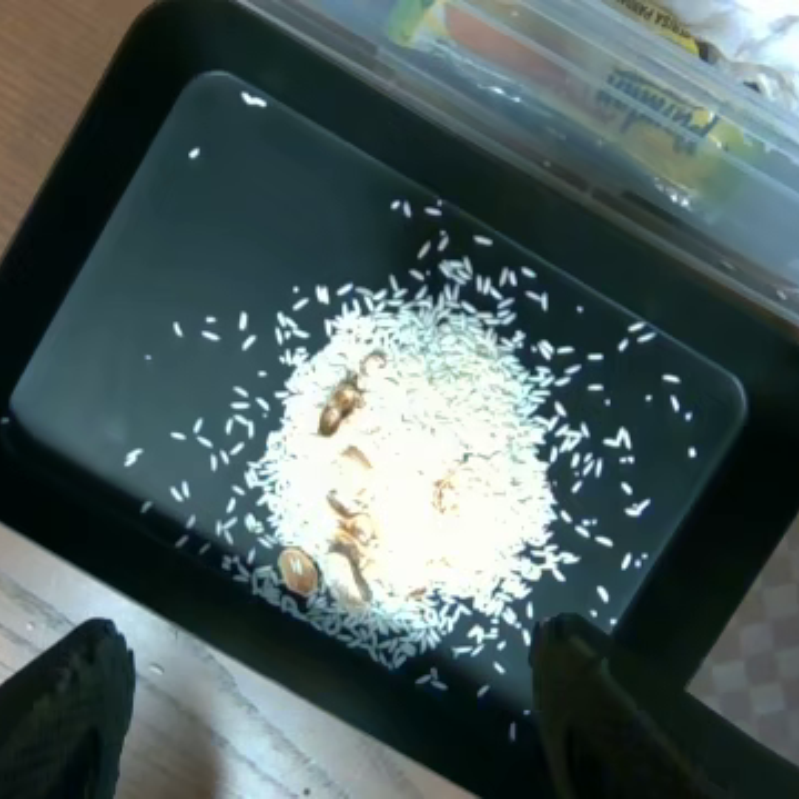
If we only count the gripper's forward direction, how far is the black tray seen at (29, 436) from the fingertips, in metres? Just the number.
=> 0.172
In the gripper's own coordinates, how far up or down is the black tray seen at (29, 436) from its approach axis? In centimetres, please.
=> 6.2 down
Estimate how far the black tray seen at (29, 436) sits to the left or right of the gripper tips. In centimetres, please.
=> 11.3 to the left
